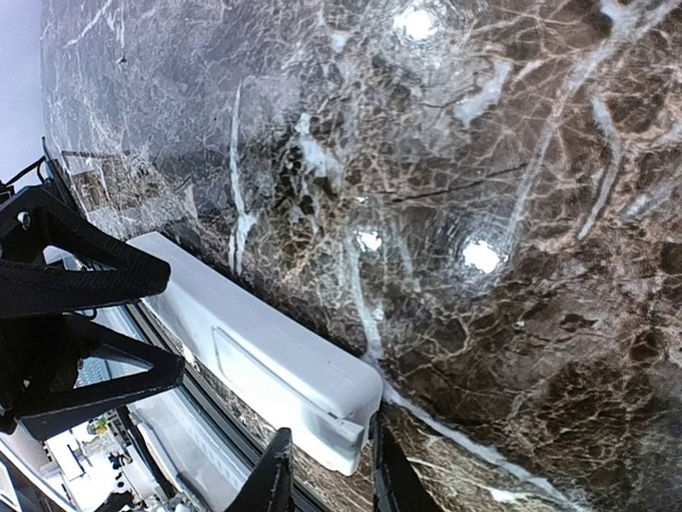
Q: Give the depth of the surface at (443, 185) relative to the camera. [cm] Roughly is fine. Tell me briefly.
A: About 7 cm from the camera.
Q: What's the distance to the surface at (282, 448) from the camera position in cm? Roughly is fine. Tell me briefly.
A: I'd estimate 8 cm.
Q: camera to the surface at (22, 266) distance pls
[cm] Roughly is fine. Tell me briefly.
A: About 9 cm from the camera.
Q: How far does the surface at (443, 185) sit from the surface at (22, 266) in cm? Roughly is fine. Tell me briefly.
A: Just about 12 cm.
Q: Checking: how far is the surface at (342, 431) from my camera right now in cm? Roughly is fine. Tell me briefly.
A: Around 9 cm.
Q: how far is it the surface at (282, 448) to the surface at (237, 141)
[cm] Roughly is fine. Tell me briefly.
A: Around 9 cm.
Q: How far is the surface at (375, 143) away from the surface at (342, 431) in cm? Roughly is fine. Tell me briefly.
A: It comes to 7 cm.
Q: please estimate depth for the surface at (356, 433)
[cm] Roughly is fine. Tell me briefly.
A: Maybe 9 cm.
